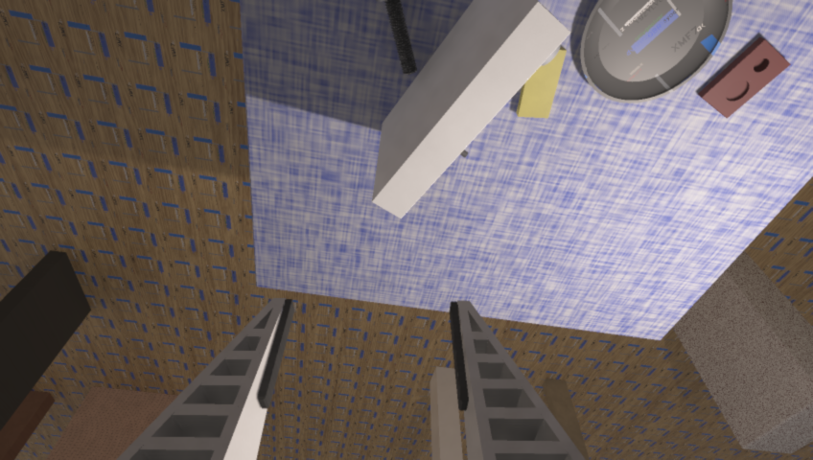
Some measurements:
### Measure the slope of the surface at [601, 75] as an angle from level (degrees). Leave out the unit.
20

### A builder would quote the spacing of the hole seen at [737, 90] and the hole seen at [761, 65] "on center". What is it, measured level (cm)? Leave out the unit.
3

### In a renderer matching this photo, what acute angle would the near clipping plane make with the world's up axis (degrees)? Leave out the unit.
51

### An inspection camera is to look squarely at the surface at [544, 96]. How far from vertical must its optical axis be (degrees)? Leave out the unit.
0

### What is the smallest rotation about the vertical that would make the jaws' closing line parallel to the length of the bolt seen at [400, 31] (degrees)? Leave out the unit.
75

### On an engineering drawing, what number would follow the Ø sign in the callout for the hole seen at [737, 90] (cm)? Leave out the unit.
2

